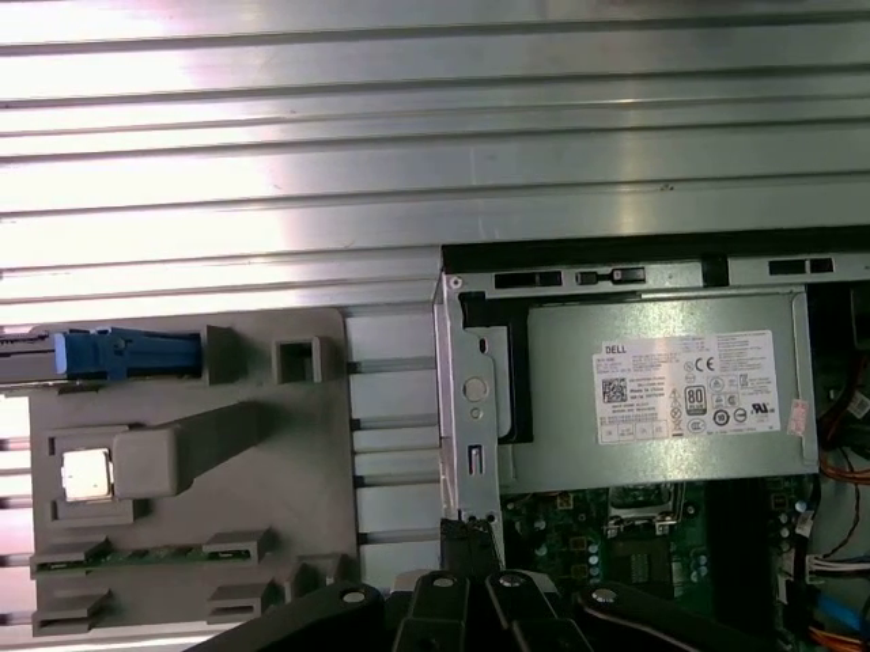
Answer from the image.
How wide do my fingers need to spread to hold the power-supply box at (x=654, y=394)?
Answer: Approx. 75 millimeters
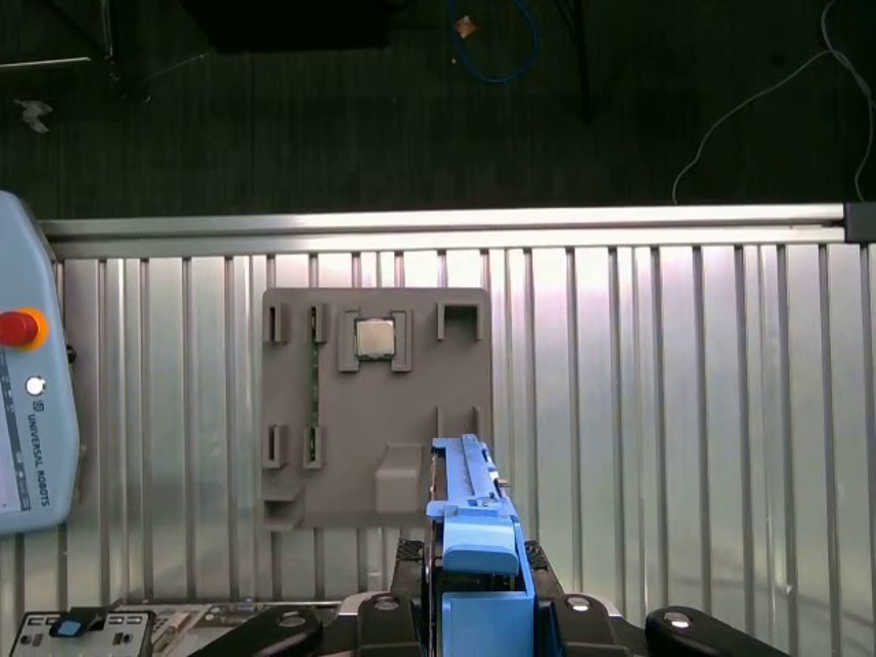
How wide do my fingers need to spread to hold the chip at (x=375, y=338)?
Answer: Approx. 35 millimeters
